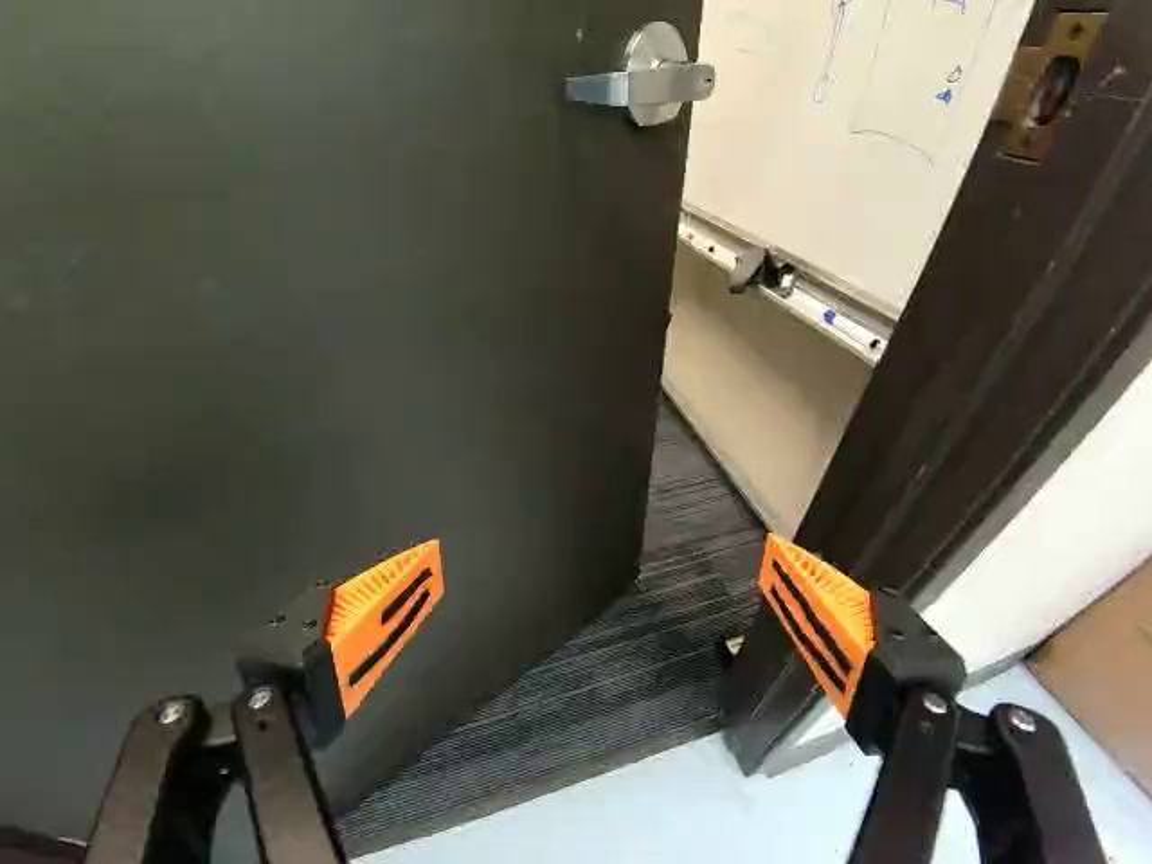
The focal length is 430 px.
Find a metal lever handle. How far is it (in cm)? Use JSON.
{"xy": [657, 80], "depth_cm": 37.1}
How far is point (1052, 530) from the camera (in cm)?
41.3
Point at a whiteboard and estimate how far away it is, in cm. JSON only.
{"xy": [837, 130], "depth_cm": 71.2}
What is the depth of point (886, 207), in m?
0.662
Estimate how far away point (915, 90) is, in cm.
58.0
